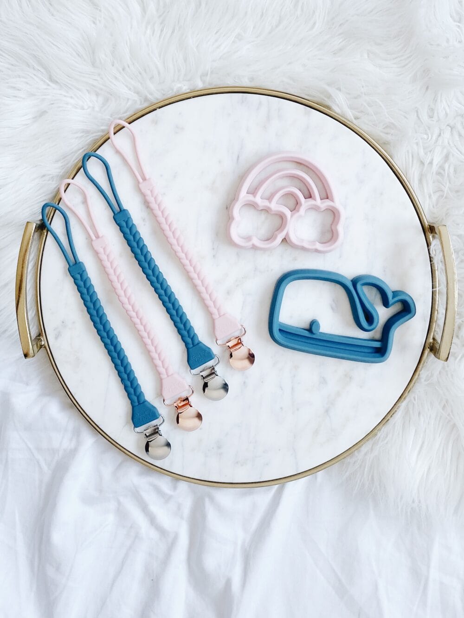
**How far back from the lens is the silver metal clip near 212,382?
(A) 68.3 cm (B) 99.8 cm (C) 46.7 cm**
(A) 68.3 cm

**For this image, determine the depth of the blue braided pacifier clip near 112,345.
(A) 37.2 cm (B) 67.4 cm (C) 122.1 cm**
(B) 67.4 cm

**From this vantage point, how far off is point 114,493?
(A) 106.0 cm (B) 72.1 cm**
(B) 72.1 cm

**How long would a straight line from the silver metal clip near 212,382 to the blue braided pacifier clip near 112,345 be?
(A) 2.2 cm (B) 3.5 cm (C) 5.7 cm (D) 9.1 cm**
(D) 9.1 cm

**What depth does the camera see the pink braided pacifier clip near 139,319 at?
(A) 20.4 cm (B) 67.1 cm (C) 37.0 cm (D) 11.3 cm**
(B) 67.1 cm

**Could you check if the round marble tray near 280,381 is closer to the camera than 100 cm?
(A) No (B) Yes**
(B) Yes

